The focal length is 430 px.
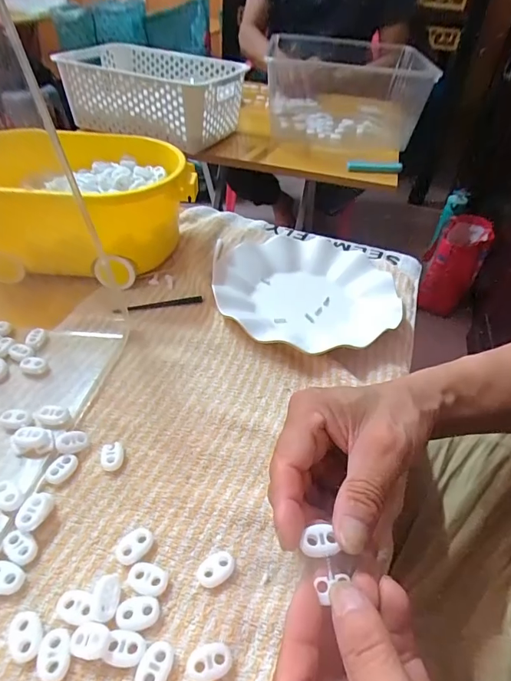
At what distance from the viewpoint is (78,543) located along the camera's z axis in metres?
0.258

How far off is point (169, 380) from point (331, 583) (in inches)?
8.00

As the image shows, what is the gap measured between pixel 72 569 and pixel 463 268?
1245mm

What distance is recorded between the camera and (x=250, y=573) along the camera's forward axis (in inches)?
9.94

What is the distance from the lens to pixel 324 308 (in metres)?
0.434

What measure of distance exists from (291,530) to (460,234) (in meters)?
1.295

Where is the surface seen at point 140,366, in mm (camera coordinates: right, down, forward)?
(-98, 22, 366)

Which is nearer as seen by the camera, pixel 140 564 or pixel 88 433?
pixel 140 564

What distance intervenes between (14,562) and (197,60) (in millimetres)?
844

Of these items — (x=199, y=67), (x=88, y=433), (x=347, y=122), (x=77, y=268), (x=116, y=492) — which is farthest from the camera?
(x=347, y=122)

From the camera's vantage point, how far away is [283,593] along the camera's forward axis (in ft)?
0.801

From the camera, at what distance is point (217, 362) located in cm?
37.6

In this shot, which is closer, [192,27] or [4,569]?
[4,569]

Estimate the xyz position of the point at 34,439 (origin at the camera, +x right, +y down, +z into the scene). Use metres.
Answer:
(-0.150, 0.067, 0.290)

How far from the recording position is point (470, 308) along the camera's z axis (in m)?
1.289

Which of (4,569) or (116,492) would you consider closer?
(4,569)

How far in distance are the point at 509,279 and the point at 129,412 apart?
4.098 feet

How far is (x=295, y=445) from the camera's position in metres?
0.237

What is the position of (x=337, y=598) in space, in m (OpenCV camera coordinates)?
(0.038, 0.119, 0.197)

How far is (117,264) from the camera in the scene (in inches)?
16.59

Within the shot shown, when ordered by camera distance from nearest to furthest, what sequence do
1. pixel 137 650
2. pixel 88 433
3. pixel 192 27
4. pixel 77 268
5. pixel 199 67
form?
pixel 137 650
pixel 88 433
pixel 77 268
pixel 199 67
pixel 192 27

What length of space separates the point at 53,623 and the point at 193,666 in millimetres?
78

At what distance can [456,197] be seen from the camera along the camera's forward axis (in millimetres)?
1462
